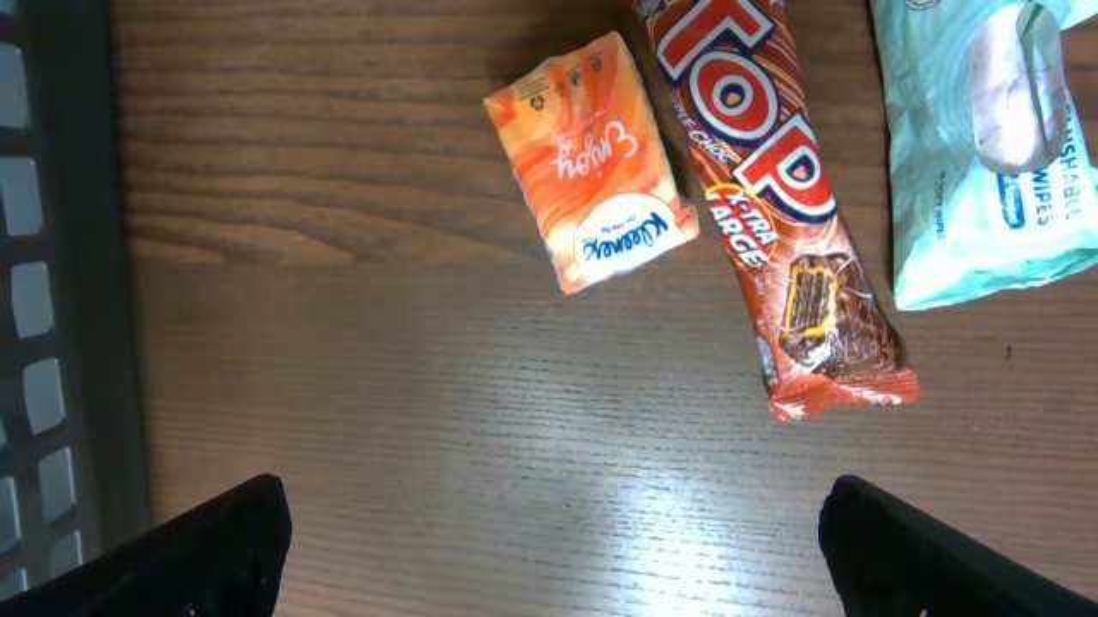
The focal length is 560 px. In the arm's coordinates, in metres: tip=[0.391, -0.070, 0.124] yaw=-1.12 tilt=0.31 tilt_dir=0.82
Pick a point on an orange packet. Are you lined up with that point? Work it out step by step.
Orange packet: at (573, 120)
Spot straight below the gripper: (589, 339)
Gap right in the image ≈ -0.005 m
Gap up in the image ≈ 0.080 m
Image right, in the arm's axes = (cos(yaw), sin(yaw)) = (cos(-1.12), sin(-1.12)) = (0.436, -0.900)
Image up, in the arm's axes = (-sin(yaw), cos(yaw)) = (0.900, 0.436)
Move = gap right · image right + gap up · image up = -0.005 · (0.436, -0.900) + 0.080 · (0.900, 0.436) = (0.070, 0.039) m
Goal = tip + move = (0.391, -0.070) + (0.070, 0.039) = (0.461, -0.031) m
Distance to move = √(0.070² + 0.039²) = 0.080 m
Lined up (within 0.02 m)? 0.080 ≥ 0.02, so no
